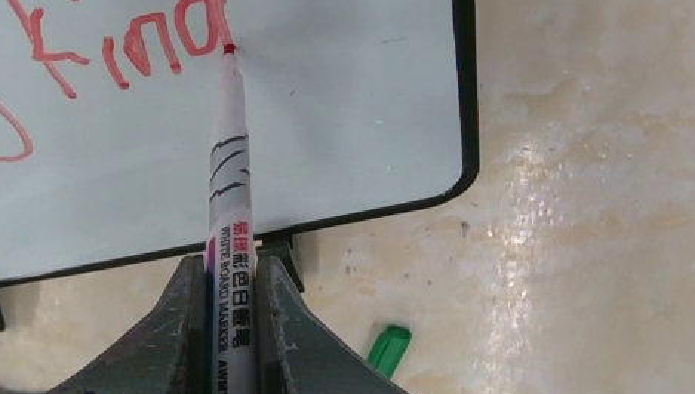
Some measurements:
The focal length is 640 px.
### Depth reading at the surface at (343, 215) (cm)? A rough figure will do.
It's 26 centimeters away.

### Can you estimate how far the surface at (488, 150) is from the surface at (102, 274) (cm)? A rough figure will do.
Somewhere around 18 centimeters.

### Does the photo show a red marker? Yes or no?
yes

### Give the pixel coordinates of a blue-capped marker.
I don't see the blue-capped marker anywhere in the frame.

